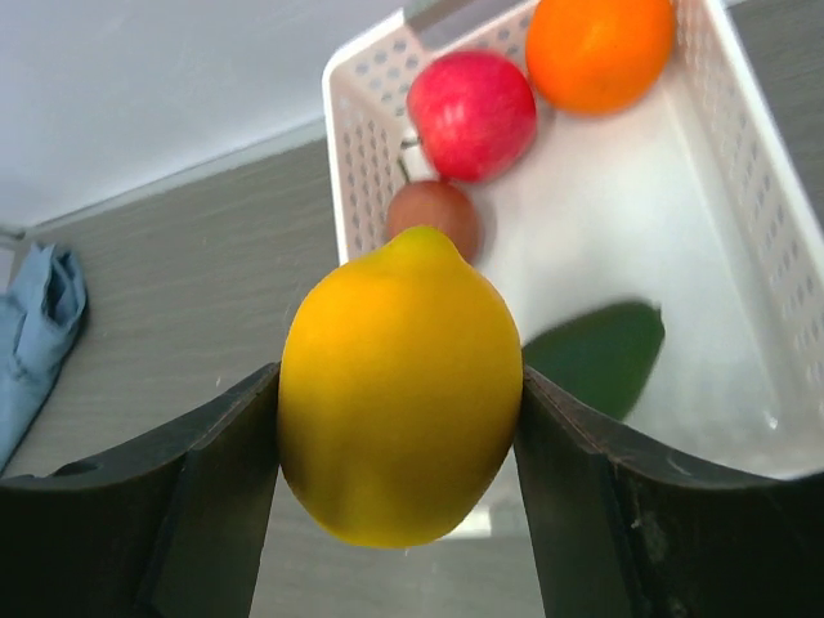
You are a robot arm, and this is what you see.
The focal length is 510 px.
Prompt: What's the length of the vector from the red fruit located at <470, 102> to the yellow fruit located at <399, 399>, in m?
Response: About 0.23 metres

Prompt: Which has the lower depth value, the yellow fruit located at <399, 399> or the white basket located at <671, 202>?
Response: The yellow fruit

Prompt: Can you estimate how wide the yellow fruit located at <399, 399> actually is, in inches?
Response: About 2 inches

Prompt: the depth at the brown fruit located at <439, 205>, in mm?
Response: About 301 millimetres

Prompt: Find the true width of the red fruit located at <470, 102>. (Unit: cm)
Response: About 7 centimetres

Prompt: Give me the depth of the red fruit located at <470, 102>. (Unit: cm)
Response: About 29 centimetres

